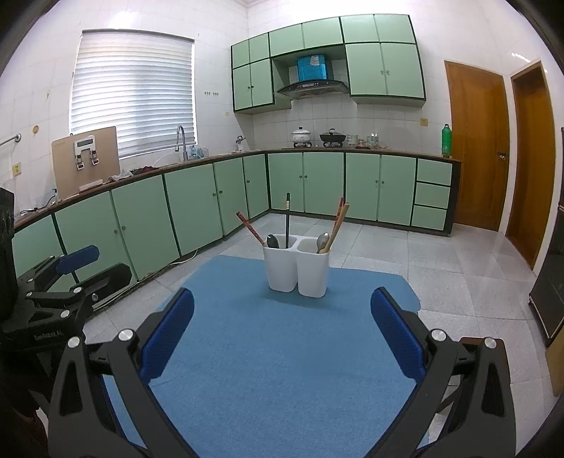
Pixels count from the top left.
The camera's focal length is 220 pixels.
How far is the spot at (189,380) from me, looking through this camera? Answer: 0.28 metres.
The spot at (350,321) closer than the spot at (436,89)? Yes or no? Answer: Yes.
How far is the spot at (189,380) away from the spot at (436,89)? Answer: 2.91 metres.
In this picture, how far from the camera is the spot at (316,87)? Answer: 1.90 metres.
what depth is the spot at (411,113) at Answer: 1.85 metres.
